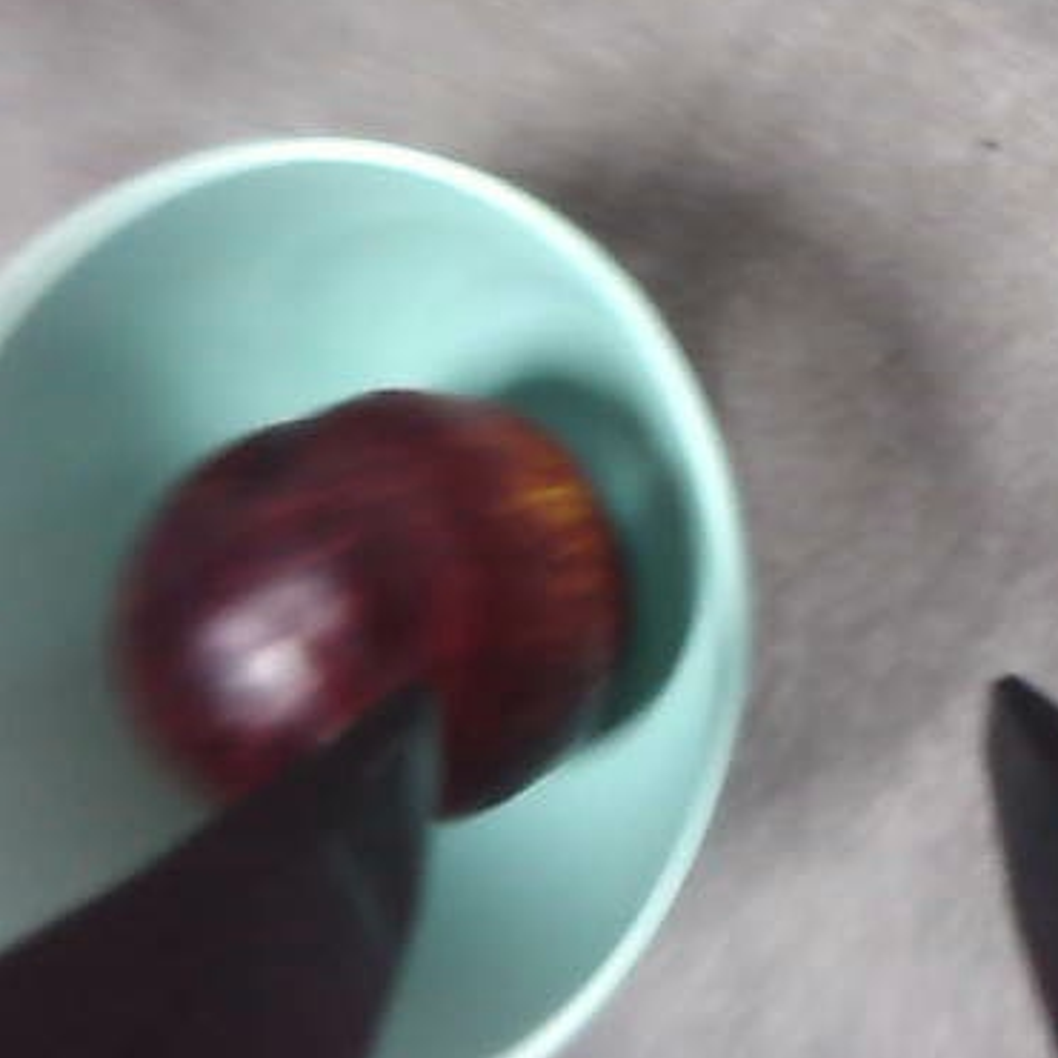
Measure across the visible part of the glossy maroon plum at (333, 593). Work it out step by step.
Actual span ≈ 6.4 cm
Edge pixels: (123, 575), (625, 620)
Apparent span = √((625 − 123)² + (620 − 575)²) = 504 px
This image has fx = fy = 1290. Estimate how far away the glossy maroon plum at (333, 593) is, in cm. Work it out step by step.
Depth = focal length × actual span ÷ apparent span = 1290 × 6.4 ÷ 504 = 16.4 cm
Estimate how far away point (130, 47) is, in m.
0.24
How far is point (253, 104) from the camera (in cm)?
22.9
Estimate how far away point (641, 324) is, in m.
0.15
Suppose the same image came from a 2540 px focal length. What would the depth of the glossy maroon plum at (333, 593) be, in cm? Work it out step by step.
Depth = focal length × actual span ÷ apparent span = 2540 × 6.4 ÷ 504 = 32.3 cm
